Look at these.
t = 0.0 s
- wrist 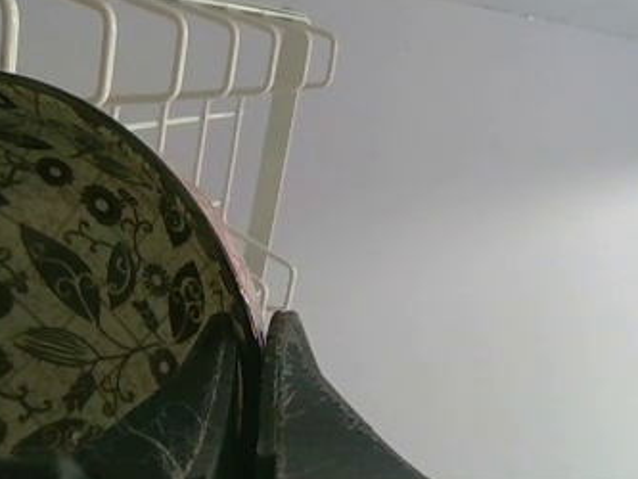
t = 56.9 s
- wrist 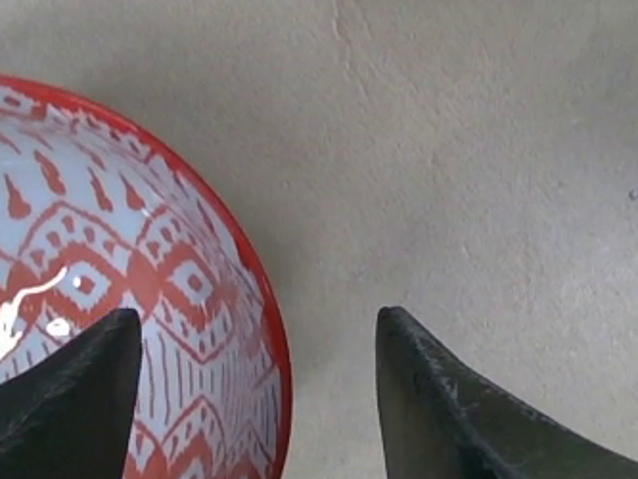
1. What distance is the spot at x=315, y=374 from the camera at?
7.8 in
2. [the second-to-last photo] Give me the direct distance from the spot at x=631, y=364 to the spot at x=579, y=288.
3.6 in
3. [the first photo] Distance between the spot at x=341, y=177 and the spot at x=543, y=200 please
8.7 in
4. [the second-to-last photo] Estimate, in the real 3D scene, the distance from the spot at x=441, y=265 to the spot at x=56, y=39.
15.5 in
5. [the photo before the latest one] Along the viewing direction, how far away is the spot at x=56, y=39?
23.8 in
